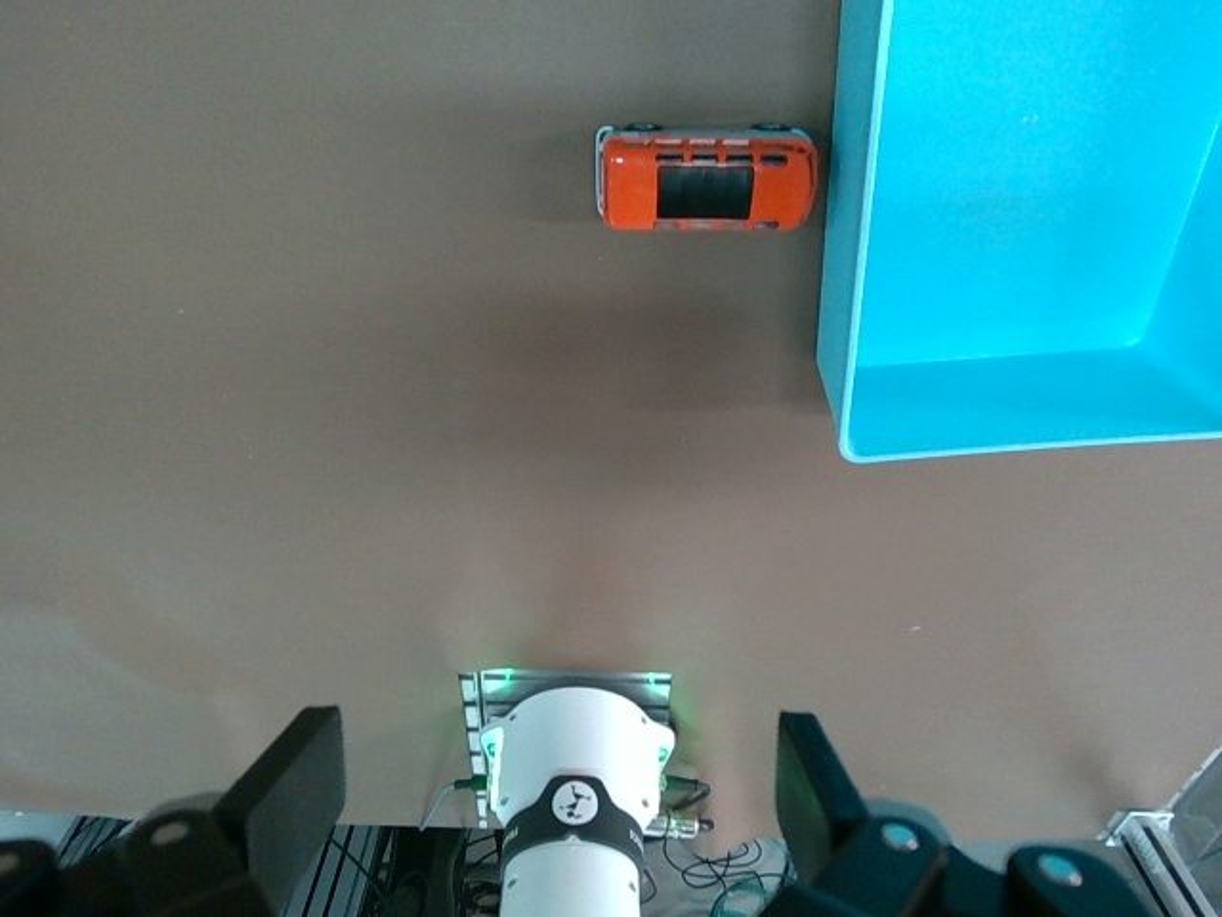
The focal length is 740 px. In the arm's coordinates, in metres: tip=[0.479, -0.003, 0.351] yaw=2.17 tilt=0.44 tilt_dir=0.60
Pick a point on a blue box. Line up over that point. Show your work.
Blue box: at (1024, 256)
Going straight down, the gripper lands at: (590, 256)
Gap right in the picture ≈ 0.273 m
Gap up in the picture ≈ 0.000 m
Picture right, in the arm's axes = (cos(yaw), sin(yaw)) = (cos(2.17), sin(2.17)) = (-0.564, 0.826)
Picture up, in the arm's axes = (-sin(yaw), cos(yaw)) = (-0.826, -0.564)
Move = gap right × picture right + gap up × picture up = 0.273 × (-0.564, 0.826) + 0.000 × (-0.826, -0.564) = (-0.154, 0.225) m
New position = tip + move = (0.479, -0.003) + (-0.154, 0.225) = (0.325, 0.222) m
Length of the move = √((-0.154)² + 0.225²) = 0.273 m
Already lined up (within 0.02 m)? 0.273 ≥ 0.02, so no
